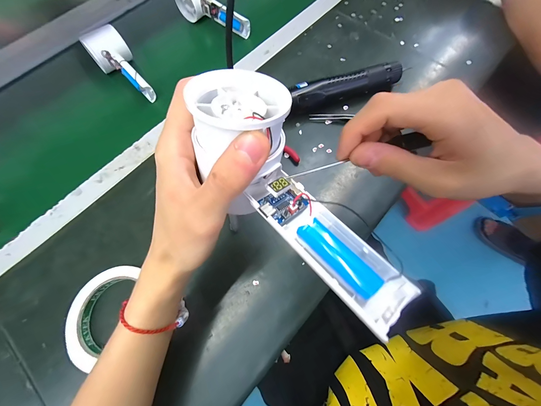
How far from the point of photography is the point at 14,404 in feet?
0.78

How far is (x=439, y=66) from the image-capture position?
0.41 metres

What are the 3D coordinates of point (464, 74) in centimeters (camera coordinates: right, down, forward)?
(34.0, -22.4, 40.2)

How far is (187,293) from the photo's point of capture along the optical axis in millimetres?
268

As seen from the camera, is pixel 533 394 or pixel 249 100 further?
pixel 533 394

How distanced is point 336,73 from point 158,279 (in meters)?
0.41

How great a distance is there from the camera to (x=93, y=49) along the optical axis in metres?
0.37

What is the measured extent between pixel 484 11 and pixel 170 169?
0.68 meters

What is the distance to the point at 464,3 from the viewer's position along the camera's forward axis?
455 mm

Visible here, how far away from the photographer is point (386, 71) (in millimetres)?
347

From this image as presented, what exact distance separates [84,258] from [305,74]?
0.43 meters

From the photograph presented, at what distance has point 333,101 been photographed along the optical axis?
0.37 metres

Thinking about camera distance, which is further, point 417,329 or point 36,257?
point 417,329

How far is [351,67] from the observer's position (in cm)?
40.2

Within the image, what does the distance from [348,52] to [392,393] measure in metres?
0.50

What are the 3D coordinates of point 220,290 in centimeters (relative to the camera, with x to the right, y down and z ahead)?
(-6.0, 10.4, 27.4)

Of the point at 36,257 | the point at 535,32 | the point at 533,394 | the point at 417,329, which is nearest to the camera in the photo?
the point at 533,394

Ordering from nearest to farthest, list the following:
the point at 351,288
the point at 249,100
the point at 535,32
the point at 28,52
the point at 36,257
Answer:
the point at 351,288 → the point at 249,100 → the point at 36,257 → the point at 535,32 → the point at 28,52

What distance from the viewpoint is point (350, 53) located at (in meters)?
0.41

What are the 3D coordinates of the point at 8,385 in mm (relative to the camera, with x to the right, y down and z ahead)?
(-274, 191, 240)

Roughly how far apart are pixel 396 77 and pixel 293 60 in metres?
0.17

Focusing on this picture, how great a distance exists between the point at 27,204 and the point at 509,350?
71.2 cm

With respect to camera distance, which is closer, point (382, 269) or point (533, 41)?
point (382, 269)
